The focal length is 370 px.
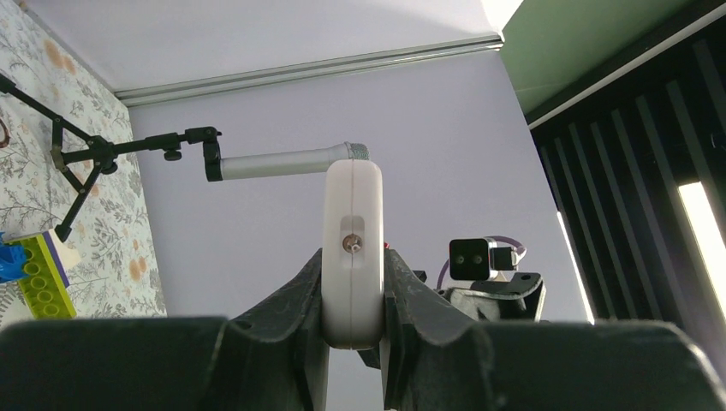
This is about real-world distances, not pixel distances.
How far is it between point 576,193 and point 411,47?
1985mm

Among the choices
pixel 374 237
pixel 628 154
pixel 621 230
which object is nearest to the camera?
pixel 374 237

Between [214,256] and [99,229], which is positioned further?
[214,256]

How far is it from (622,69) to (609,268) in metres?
1.21

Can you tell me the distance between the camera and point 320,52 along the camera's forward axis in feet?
2.78

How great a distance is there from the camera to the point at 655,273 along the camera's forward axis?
6.739 ft

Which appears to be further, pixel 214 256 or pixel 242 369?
pixel 214 256

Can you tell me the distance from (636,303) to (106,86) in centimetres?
270.1

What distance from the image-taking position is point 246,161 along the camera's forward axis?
51.6 cm

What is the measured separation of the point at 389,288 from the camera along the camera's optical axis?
10.6 cm

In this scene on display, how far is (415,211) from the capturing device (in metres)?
0.89

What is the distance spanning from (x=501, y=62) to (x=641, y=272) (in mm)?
1784

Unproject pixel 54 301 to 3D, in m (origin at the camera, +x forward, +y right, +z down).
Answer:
(0.384, -0.328, 0.098)

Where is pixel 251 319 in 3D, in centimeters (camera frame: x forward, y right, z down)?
(7.8, -2.4, 2.3)

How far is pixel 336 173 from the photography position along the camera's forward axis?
0.10 metres

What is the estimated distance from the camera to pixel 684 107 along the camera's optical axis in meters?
1.81

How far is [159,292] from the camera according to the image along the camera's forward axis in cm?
72.4
